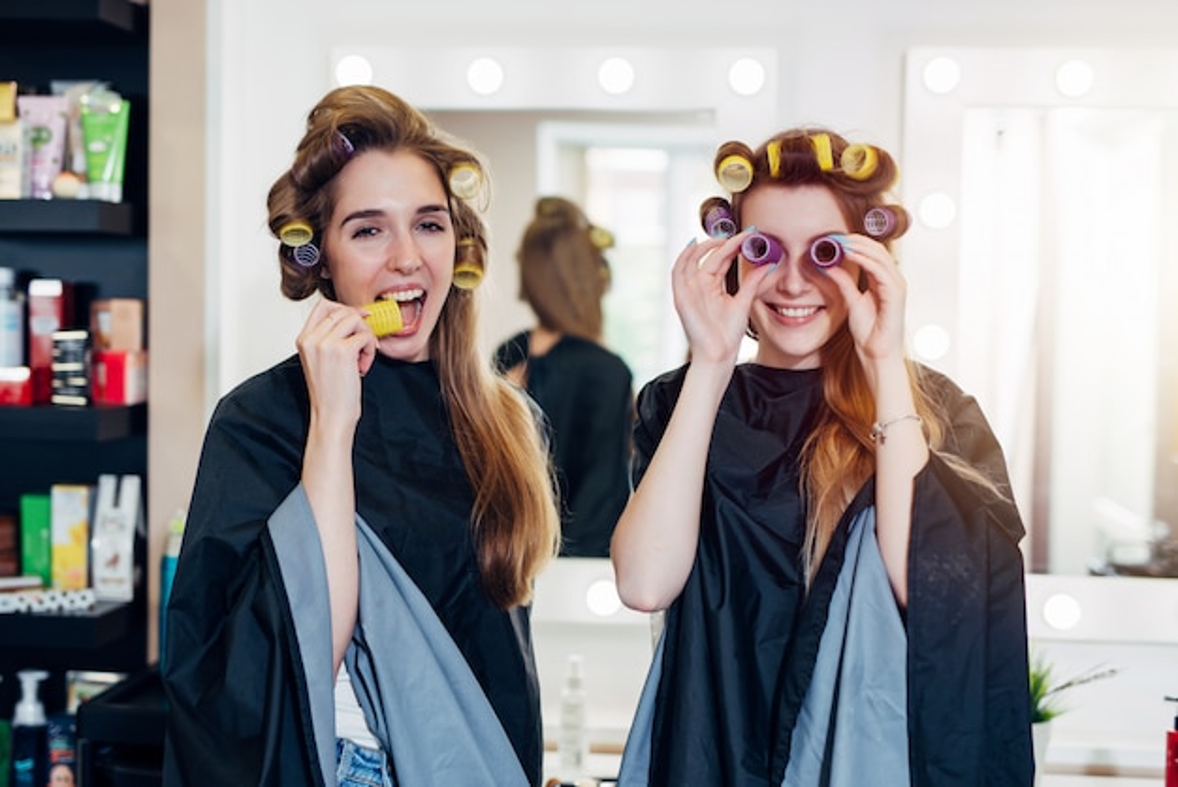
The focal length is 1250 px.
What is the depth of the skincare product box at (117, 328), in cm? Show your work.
Edge pixels: (90, 324), (144, 324)
True size ≈ 9.4 cm
Size in the image = 144 - 90 = 54 px
Distance = focal length × true size / size in the image = 1250 × 9.4 / 54 = 217.6 cm
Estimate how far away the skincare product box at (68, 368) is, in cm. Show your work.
Edge pixels: (74, 329), (73, 406)
True size ≈ 13.0 cm
Size in the image = √((74 - 73)² + (406 - 329)²) = 77 px
Distance = focal length × true size / size in the image = 1250 × 13.0 / 77 = 211.0 cm
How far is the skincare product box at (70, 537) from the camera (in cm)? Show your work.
Edge pixels: (70, 485), (70, 591)
True size ≈ 18.6 cm
Size in the image = 591 - 485 = 106 px
Distance = focal length × true size / size in the image = 1250 × 18.6 / 106 = 219.3 cm
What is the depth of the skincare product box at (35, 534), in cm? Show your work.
Edge pixels: (43, 494), (43, 584)
True size ≈ 16.1 cm
Size in the image = 584 - 494 = 90 px
Distance = focal length × true size / size in the image = 1250 × 16.1 / 90 = 223.6 cm
